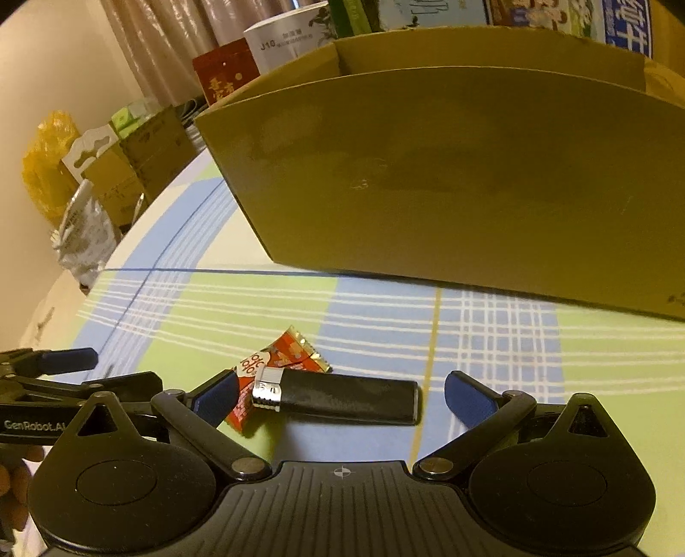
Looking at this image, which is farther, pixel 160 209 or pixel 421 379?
pixel 160 209

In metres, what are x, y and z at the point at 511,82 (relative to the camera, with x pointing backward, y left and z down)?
(-0.083, -0.060, -0.076)

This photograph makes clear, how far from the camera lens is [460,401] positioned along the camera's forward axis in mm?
116

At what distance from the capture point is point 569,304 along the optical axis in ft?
0.518

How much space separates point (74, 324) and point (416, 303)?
0.387m

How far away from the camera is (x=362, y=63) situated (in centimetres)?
26.6

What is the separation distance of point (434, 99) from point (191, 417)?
5.29 inches

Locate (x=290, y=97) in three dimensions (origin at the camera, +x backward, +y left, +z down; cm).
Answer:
(-12.2, 2.3, -8.9)

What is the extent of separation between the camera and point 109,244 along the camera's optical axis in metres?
0.860

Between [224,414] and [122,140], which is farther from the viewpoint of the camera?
[122,140]

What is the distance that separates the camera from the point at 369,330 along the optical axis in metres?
0.188

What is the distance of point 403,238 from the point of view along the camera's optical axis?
0.172 metres

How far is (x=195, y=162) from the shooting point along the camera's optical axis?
47.5 cm

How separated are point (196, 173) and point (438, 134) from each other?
441 millimetres

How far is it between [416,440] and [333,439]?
41mm

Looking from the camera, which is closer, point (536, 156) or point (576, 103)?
point (576, 103)

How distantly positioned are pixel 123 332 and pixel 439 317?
27.0 cm

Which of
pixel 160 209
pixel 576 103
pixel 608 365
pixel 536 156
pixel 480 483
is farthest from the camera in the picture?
pixel 160 209

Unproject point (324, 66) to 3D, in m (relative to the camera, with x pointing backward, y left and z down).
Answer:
(-0.247, 0.017, -0.217)

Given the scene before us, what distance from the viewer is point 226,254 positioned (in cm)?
27.5

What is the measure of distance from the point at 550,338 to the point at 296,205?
16.5 centimetres

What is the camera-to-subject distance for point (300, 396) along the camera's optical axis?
14.7 cm

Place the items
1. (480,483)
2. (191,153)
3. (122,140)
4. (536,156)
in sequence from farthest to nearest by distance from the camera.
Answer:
(191,153) → (122,140) → (536,156) → (480,483)
